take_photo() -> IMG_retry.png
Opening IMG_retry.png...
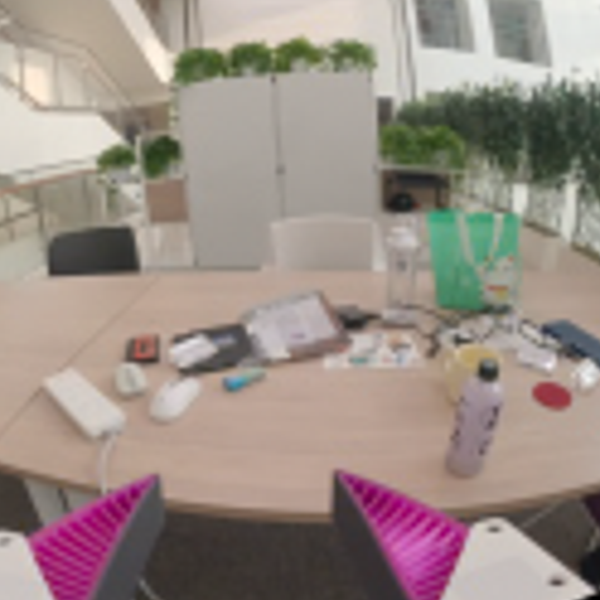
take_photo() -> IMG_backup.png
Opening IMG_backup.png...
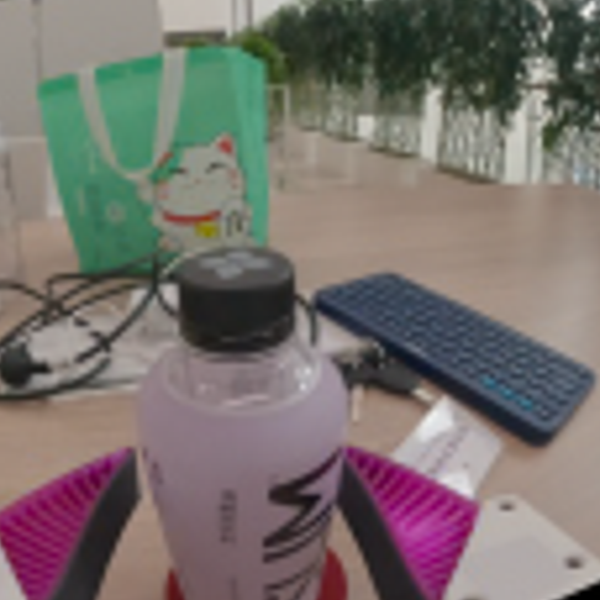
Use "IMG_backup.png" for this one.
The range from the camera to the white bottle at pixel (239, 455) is 10.3 centimetres.
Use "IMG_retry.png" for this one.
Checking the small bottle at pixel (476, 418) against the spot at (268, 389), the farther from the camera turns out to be the spot at (268, 389).
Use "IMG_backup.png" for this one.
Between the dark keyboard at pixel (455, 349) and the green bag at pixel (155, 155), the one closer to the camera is the dark keyboard.
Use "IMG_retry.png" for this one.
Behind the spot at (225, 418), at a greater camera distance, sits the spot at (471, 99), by 353.0 centimetres.
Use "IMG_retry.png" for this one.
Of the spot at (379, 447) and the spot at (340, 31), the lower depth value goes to the spot at (379, 447).
